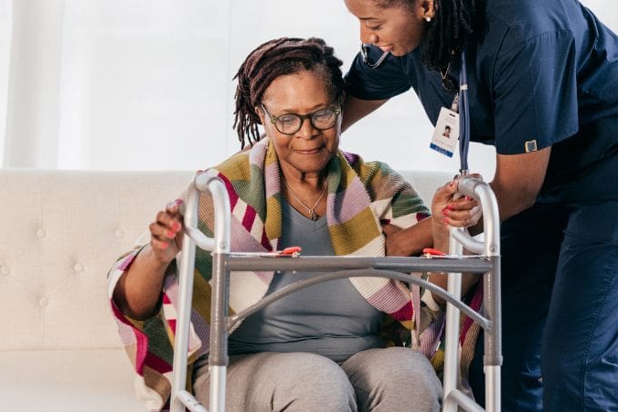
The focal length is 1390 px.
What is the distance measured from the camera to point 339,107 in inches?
94.1

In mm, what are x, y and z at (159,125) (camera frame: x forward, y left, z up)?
(4205, 450, 242)

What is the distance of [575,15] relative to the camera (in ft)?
7.15

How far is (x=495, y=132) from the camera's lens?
6.92 ft

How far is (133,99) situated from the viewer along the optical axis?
417 centimetres

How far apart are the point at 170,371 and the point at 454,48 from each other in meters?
0.73

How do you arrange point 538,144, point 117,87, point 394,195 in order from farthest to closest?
point 117,87 → point 394,195 → point 538,144

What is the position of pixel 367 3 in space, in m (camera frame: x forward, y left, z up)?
(2.09, -0.09, 0.30)

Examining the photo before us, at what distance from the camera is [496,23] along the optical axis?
81.8 inches

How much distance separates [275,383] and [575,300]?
1.65 feet

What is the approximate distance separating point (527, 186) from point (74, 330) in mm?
1089

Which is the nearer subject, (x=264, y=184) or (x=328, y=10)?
(x=264, y=184)

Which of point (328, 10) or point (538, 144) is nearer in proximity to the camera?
point (538, 144)

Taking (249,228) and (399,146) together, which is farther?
(399,146)

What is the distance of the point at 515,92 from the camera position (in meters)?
2.05

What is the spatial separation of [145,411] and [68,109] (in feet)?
6.48

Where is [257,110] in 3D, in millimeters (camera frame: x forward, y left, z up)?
(2438, 90, 166)

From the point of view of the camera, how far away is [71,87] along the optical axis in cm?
414

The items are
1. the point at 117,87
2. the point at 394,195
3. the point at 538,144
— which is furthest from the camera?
the point at 117,87

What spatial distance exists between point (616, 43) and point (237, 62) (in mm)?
2134

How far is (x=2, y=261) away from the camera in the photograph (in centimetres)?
275

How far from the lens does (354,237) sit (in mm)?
2429

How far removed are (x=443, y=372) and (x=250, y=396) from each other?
1.14 ft
